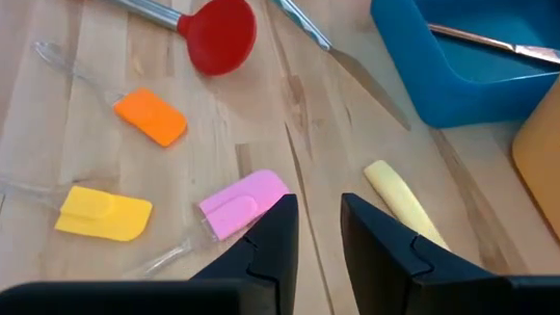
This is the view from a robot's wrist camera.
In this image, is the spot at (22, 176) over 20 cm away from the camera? yes
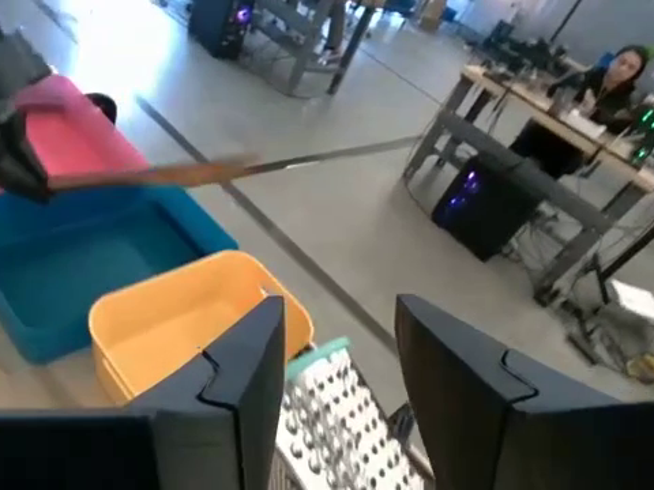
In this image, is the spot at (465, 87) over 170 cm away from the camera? yes
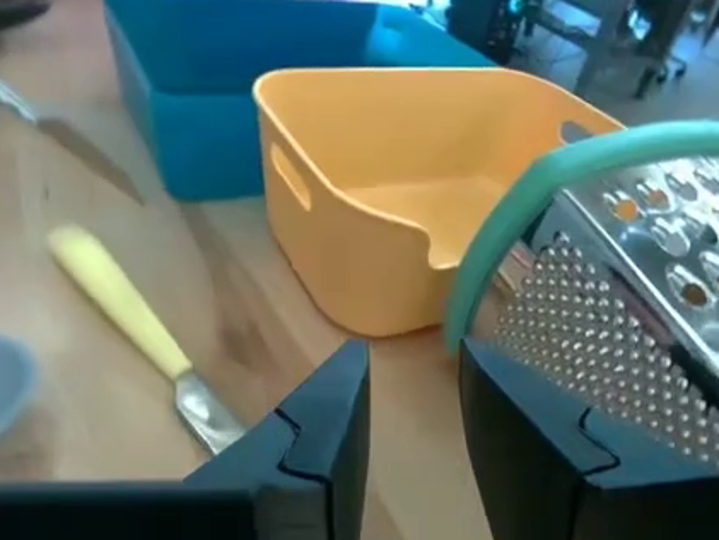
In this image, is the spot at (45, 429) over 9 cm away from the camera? yes
